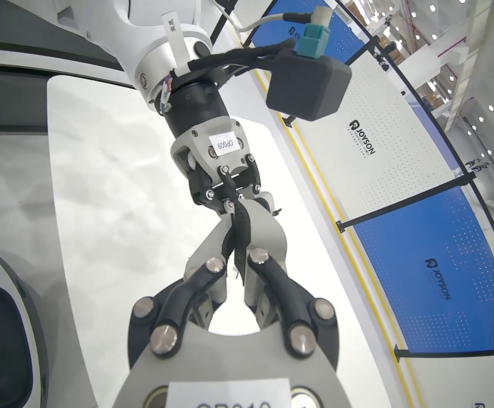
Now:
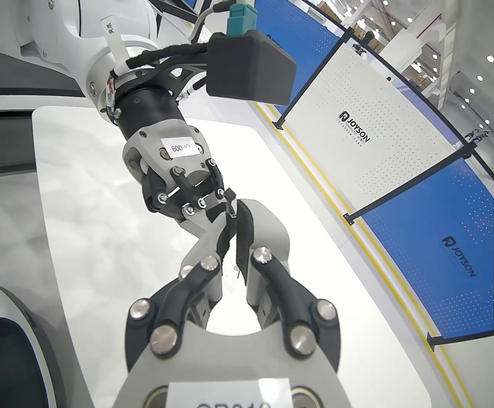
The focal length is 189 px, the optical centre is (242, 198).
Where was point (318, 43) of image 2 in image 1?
[340, 44]
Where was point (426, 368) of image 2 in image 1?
[389, 377]
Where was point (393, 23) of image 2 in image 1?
[417, 37]
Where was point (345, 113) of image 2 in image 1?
[355, 122]
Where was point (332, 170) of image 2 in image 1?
[332, 176]
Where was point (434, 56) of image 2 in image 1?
[451, 78]
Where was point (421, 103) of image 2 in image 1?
[429, 123]
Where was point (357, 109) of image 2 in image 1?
[368, 120]
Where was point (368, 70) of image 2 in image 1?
[384, 81]
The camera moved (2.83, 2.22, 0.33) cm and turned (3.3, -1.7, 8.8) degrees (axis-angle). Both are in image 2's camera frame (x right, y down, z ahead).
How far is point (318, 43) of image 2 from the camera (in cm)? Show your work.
Same point in image 1: (340, 44)
Lens distortion: too large to triangulate
Depth ≈ 150.5 cm
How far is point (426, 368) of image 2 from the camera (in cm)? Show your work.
Same point in image 1: (389, 377)
Lens distortion: too large to triangulate
Depth ≈ 142.0 cm
